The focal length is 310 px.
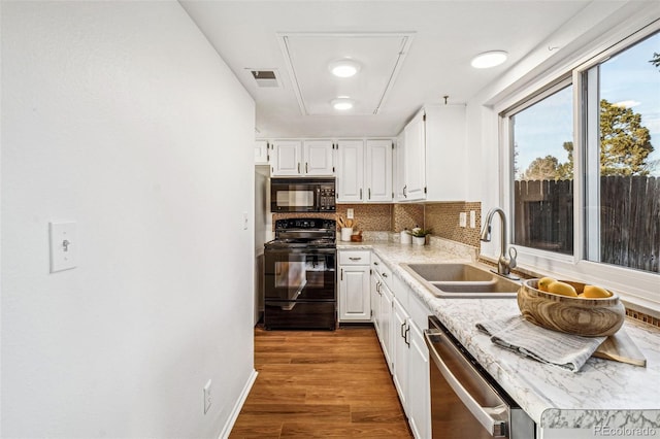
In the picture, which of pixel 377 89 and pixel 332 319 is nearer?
pixel 377 89

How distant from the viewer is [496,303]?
4.16 feet

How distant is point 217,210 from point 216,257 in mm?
243

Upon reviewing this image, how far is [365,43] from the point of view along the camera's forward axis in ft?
4.94

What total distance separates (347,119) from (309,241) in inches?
56.1

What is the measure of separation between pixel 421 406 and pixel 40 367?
56.7 inches

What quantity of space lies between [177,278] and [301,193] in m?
2.32

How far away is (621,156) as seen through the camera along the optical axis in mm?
1238

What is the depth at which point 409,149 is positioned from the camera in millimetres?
2887

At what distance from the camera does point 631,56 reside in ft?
3.92

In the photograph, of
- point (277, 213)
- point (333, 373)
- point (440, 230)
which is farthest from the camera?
point (277, 213)

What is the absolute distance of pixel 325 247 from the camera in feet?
10.5

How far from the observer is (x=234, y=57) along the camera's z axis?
166 cm

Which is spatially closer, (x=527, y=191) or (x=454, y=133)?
(x=527, y=191)

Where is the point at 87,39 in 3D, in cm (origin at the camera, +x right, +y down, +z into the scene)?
(-60, -44, 76)

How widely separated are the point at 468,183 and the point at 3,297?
99.5 inches

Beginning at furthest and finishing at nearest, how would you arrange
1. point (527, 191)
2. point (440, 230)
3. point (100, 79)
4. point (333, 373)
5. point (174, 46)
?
point (440, 230), point (333, 373), point (527, 191), point (174, 46), point (100, 79)

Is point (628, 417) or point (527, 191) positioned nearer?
point (628, 417)

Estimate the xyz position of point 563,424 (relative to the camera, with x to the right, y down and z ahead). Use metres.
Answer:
(0.47, 0.41, 0.62)

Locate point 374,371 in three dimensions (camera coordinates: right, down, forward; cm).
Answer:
(35, 118, 239)

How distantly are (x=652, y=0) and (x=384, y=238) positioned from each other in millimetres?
2974

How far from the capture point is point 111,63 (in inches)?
33.2

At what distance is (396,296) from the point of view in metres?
2.06
